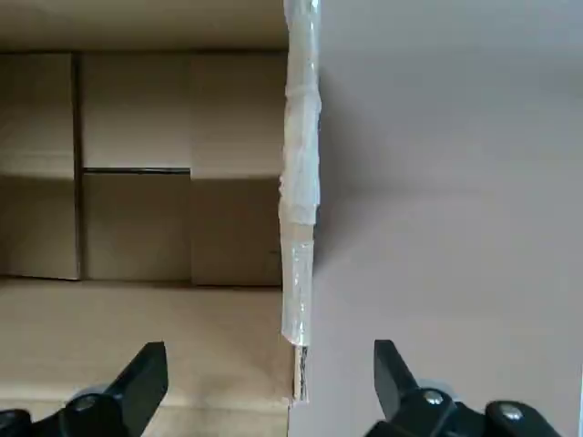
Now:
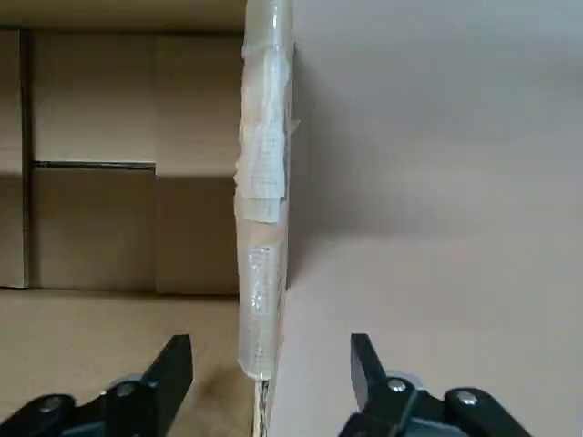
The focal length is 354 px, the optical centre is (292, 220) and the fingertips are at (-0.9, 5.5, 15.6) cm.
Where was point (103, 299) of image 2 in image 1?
[146, 289]
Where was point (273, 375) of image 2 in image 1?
[310, 343]
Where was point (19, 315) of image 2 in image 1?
[76, 303]
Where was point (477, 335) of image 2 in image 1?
[482, 320]
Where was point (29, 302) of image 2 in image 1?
[82, 293]
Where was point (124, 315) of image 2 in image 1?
[165, 302]
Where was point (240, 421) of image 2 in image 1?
[281, 380]
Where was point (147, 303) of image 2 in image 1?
[185, 292]
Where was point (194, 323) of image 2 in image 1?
[227, 309]
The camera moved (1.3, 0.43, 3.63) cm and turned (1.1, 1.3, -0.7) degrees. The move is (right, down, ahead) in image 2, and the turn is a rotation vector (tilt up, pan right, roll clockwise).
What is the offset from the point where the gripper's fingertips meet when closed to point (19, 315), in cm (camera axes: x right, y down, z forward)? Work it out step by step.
In image 1: (76, 303)
Lens distortion: small
Corrected for the turn = (76, 303) rotated by (-1.1, -1.3, 0.7) degrees = (63, 309)
Shift in x = 63 - 19 = 44 px
Pixels from centre = 63 - 292 = -229 px
Depth = (focal length · move right - pixels from centre · move ahead) / shift = (354 · 1.3 - (-229) · 3.63) / 44 = (460.2 - (-831.27)) / 44 = 1291.47 / 44 = 29.4 cm
Right of the camera ≈ -23.0 cm
Down from the camera ≈ 8.0 cm
From the fingertips = (right, down, depth) - fingertips = (-23.0, 8.0, 29.4) - (-0.9, 5.5, 15.6) = (-22.1, 2.5, 13.8) cm
Between the fingers? no
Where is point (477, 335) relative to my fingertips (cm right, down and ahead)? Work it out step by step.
In image 1: (482, 320)
Lens distortion: small
Corrected for the turn = (482, 320) rotated by (-1.1, -1.3, 0.7) degrees = (472, 328)
Shift in y = 328 - 335 = -7 px, too small to triangulate
Depth ≈ 31.7 cm
Right of the camera ≈ 16.8 cm
Down from the camera ≈ 10.5 cm
From the fingertips = (right, down, depth) - fingertips = (16.8, 10.5, 31.7) - (-0.9, 5.5, 15.6) = (17.7, 5.0, 16.1) cm
Between the fingers? no
